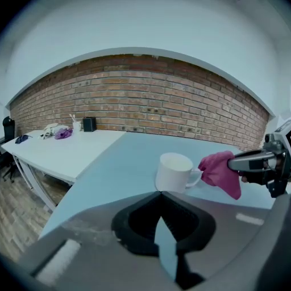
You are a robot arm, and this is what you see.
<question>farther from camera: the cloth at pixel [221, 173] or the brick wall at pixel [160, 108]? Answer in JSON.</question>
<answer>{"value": "brick wall"}</answer>
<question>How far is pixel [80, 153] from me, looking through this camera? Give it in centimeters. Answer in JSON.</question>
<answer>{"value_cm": 35.3}</answer>
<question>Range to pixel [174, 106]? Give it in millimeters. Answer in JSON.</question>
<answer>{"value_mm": 632}</answer>
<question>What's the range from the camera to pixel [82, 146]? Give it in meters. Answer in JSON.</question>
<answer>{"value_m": 0.421}</answer>
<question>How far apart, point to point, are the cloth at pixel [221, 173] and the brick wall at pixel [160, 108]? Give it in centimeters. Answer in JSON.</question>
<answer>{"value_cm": 62.1}</answer>
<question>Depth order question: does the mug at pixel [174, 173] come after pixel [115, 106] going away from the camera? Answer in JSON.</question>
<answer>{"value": false}</answer>
